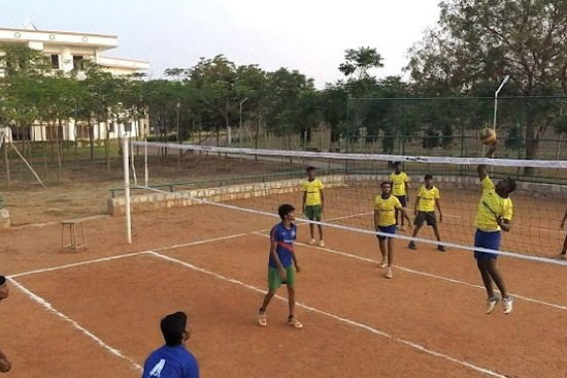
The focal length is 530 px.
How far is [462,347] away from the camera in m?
7.21

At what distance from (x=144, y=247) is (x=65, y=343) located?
553 centimetres

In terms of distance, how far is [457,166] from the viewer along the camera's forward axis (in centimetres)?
2362

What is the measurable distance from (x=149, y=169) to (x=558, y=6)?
71.2 ft

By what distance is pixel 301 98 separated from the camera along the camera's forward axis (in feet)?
103

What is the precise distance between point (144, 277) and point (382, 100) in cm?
1680

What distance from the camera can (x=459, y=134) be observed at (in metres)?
22.7

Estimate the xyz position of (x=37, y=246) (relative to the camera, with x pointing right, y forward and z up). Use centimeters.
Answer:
(-598, 1255, -139)

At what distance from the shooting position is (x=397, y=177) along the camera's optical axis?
13877 mm

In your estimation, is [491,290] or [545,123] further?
[545,123]

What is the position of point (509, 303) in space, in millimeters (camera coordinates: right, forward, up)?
(3086, 7405, -1560)

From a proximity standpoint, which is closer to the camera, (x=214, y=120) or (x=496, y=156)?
(x=496, y=156)

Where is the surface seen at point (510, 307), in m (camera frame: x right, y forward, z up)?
(3.11, 7.42, -1.62)

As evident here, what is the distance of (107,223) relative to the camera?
600 inches

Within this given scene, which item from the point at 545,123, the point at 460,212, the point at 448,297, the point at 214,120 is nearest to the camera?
the point at 448,297

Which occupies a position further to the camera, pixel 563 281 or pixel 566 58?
pixel 566 58

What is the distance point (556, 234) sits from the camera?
14468 millimetres

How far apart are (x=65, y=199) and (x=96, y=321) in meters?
13.2

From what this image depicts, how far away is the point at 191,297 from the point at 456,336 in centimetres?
430

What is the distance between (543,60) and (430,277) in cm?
1650

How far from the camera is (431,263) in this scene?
37.7 feet

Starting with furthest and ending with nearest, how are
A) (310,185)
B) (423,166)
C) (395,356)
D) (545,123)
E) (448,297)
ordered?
(423,166)
(545,123)
(310,185)
(448,297)
(395,356)

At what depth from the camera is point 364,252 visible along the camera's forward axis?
1254cm
